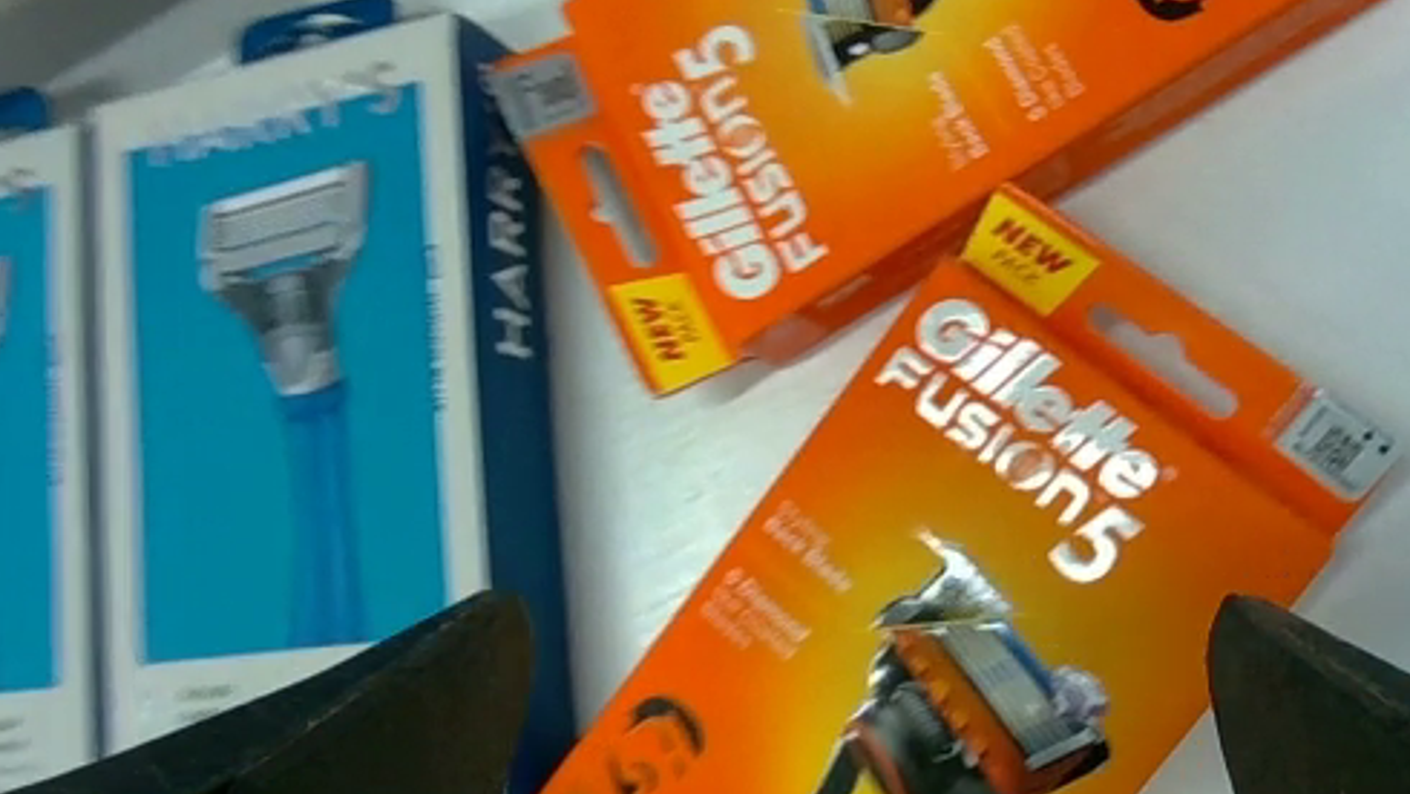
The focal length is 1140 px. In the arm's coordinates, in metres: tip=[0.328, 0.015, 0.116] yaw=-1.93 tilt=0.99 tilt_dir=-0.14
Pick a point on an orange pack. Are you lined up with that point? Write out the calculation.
Orange pack: at (936, 663)
Spot straight below the gripper: (987, 587)
Offset right in the picture ≈ -0.011 m
Offset up in the picture ≈ -0.016 m
Picture right, in the arm's axes = (cos(yaw), sin(yaw)) = (cos(-1.93), sin(-1.93)) = (-0.352, -0.936)
Picture up, in the arm's axes = (-sin(yaw), cos(yaw)) = (0.936, -0.352)
Move = offset right × picture right + offset up × picture up = -0.011 × (-0.352, -0.936) + (-0.016) × (0.936, -0.352) = (-0.011, 0.016) m
New position = tip + move = (0.328, 0.015) + (-0.011, 0.016) = (0.317, 0.031) m
Distance to move = √((-0.011)² + 0.016²) = 0.019 m
Lined up (within 0.02 m)? 0.019 < 0.02, so yes
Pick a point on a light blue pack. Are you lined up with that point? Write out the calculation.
Light blue pack: at (329, 441)
Spot straight below the gripper: (987, 587)
Offset right in the picture ≈ -0.157 m
Offset up in the picture ≈ 0.033 m
Picture right, in the arm's axes = (cos(yaw), sin(yaw)) = (cos(-1.93), sin(-1.93)) = (-0.352, -0.936)
Picture up, in the arm's axes = (-sin(yaw), cos(yaw)) = (0.936, -0.352)
Move = offset right × picture right + offset up × picture up = -0.157 × (-0.352, -0.936) + 0.033 × (0.936, -0.352) = (0.086, 0.135) m
New position = tip + move = (0.328, 0.015) + (0.086, 0.135) = (0.414, 0.150) m
Distance to move = √(0.086² + 0.135²) = 0.160 m
Lined up (within 0.02 m)? 0.160 ≥ 0.02, so no
